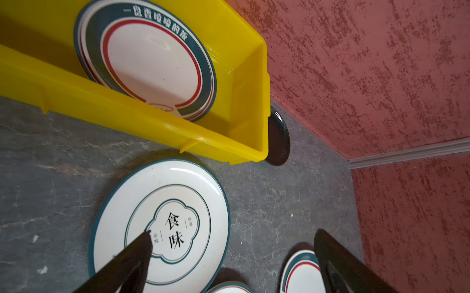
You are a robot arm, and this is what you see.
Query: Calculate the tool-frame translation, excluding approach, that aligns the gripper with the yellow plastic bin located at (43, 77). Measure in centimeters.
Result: Left 13.5cm, up 7.5cm
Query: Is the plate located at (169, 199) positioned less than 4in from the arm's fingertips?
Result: No
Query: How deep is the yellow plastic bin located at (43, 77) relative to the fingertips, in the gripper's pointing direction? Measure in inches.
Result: Approximately 2.6in
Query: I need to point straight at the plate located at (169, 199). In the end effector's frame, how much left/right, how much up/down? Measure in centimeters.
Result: Left 9.0cm, down 8.5cm
